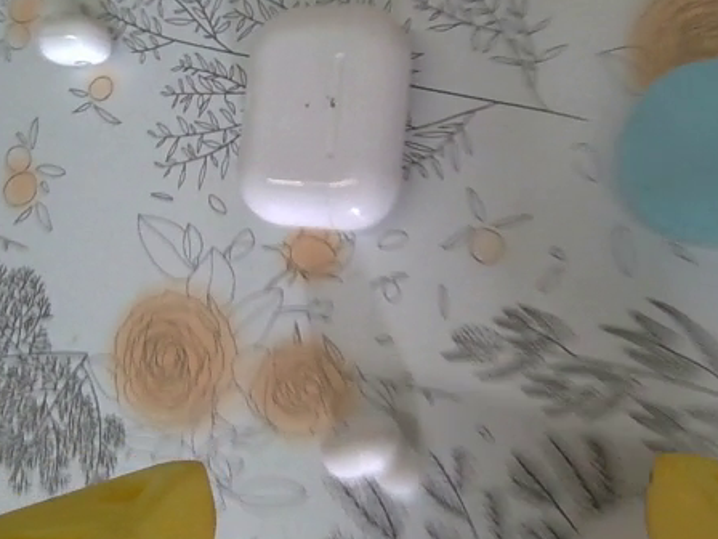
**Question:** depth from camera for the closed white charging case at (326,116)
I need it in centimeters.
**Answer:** 15.8

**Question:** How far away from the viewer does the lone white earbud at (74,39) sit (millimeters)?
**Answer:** 195

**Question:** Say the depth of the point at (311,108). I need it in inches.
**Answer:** 6.2

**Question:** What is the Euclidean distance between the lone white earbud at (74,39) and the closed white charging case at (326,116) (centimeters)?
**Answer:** 9.1

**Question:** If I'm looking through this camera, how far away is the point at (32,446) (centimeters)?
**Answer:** 20.5

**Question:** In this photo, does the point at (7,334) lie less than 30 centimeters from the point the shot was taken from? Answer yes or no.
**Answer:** yes

